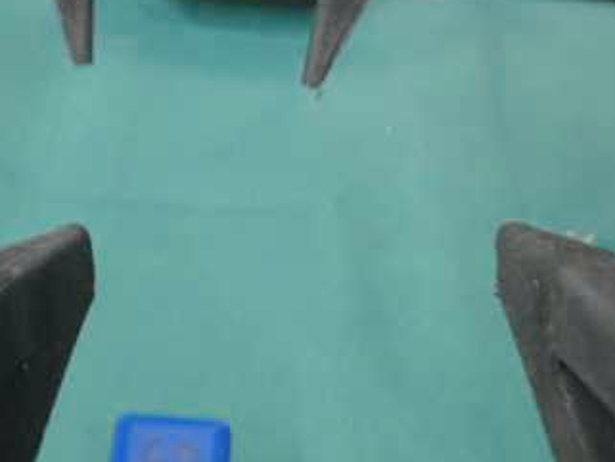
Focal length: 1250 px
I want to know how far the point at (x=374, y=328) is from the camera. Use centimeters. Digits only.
53.1

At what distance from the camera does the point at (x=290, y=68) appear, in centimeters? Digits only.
67.1

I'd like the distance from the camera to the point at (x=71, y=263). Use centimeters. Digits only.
14.7

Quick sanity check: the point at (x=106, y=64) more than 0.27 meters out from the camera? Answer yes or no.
Yes

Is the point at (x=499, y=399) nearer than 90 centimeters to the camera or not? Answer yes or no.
Yes

